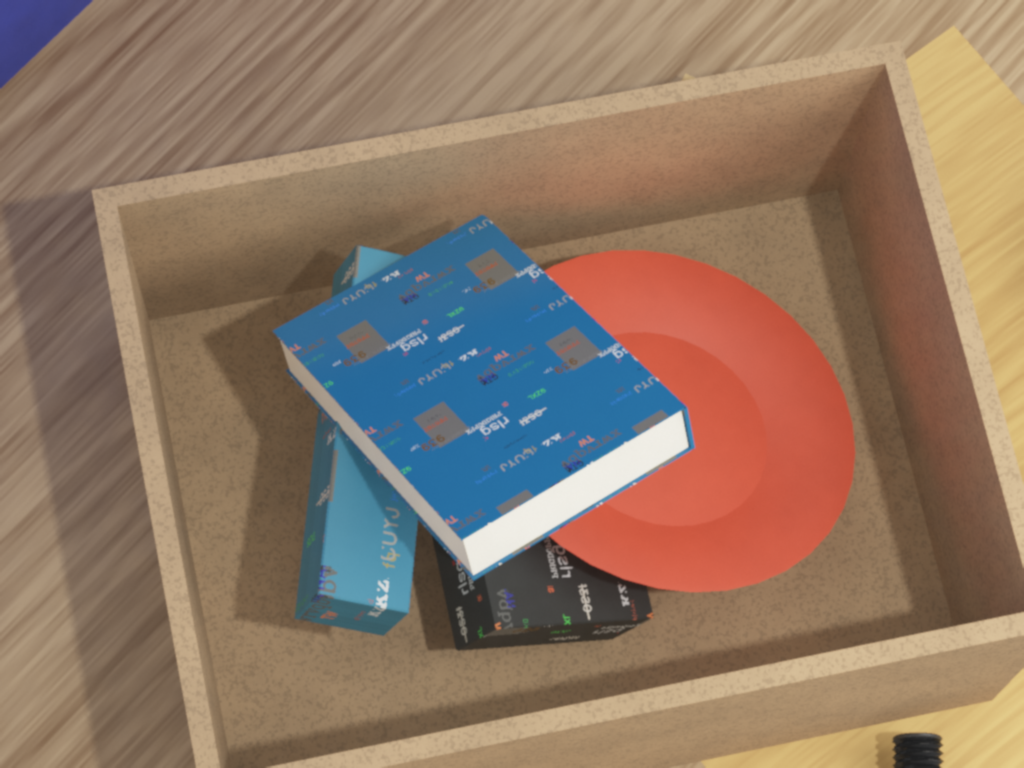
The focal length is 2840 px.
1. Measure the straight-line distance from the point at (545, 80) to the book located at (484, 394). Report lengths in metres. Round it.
~0.3 m
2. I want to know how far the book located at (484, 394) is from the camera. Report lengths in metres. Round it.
It's 1.3 m away.
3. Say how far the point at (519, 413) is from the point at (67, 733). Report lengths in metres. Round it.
Somewhere around 0.3 m.
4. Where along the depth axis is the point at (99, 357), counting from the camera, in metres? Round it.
The depth is 1.5 m.
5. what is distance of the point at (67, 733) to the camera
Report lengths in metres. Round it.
I'd estimate 1.4 m.
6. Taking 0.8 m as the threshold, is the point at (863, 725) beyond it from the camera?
yes
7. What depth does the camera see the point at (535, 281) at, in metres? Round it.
Estimated at 1.4 m.
